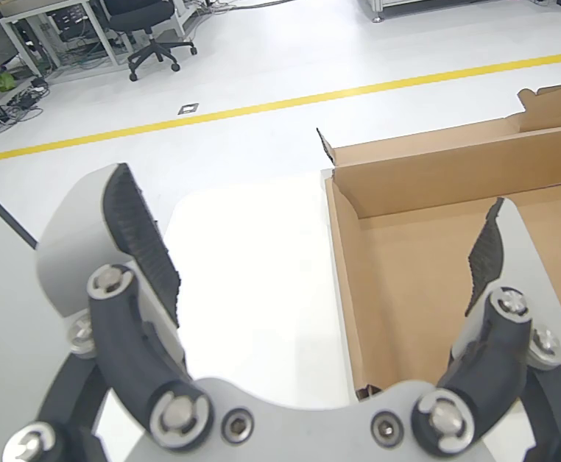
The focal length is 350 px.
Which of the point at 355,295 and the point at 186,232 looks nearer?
the point at 355,295

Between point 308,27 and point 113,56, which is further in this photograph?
point 113,56

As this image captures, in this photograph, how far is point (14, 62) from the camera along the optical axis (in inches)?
141.69

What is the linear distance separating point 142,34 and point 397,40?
227.2 centimetres

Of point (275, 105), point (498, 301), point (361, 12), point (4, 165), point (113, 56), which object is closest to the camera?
point (498, 301)

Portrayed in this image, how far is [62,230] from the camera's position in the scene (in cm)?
8.6

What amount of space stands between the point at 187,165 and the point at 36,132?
1.52m

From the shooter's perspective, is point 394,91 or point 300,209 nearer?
point 300,209

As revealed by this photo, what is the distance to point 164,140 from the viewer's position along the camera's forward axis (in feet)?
6.77

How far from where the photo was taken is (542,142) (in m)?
0.34

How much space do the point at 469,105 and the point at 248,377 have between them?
1.85 meters

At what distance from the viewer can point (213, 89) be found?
238.9 centimetres

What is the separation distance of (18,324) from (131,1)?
2.94 meters

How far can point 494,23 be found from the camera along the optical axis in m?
2.21

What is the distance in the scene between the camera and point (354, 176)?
0.38 meters

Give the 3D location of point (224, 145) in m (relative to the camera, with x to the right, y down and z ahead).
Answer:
(-0.306, -0.464, 1.901)

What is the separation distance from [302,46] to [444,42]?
1.04 metres

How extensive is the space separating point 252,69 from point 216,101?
1.508ft

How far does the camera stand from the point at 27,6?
2.82 meters

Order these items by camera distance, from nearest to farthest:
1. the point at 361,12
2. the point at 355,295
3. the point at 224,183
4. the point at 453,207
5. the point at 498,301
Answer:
the point at 498,301 → the point at 355,295 → the point at 453,207 → the point at 224,183 → the point at 361,12

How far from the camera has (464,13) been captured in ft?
7.91

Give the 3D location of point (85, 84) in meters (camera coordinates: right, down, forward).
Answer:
(-1.712, -1.271, 3.014)

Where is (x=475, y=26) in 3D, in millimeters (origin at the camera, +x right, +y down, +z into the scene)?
(1406, -1470, 2236)
